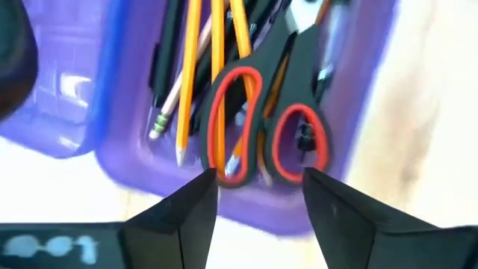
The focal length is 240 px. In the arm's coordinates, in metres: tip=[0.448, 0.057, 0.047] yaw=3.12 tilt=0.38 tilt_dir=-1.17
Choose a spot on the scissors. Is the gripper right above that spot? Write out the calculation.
Scissors: at (269, 128)
Going straight down, the gripper lands at: (266, 171)
Gap right in the picture ~ 0.001 m
Gap up in the picture ~ 0.024 m
Picture right, in the arm's axes = (cos(yaw), sin(yaw)) = (cos(3.12), sin(3.12)) = (-1.000, 0.022)
Picture up, in the arm's axes = (-sin(yaw), cos(yaw)) = (-0.022, -1.000)
Move = gap right * picture right + gap up * picture up = 0.001 * (-1.000, 0.022) + 0.024 * (-0.022, -1.000) = (-0.002, -0.024) m
Target = tip + move = (0.448, 0.057) + (-0.002, -0.024) = (0.446, 0.033) m
Distance to move = sqrt((-0.002)**2 + (-0.024)**2) = 0.024 m
Lined up (within 0.02 m)? 0.024 >= 0.02, so no
